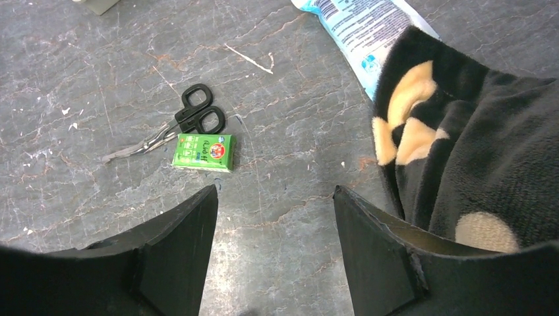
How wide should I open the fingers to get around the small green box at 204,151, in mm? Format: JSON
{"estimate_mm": 35}
